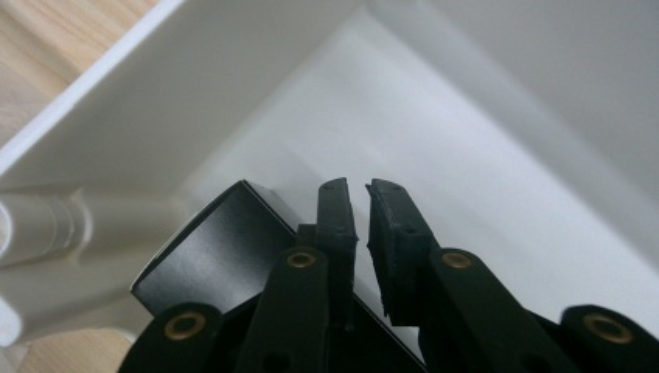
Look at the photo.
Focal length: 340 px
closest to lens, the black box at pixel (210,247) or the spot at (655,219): black box at pixel (210,247)
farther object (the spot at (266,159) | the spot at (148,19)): spot at (266,159)
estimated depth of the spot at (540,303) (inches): 6
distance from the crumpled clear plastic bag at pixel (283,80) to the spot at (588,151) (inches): Not found
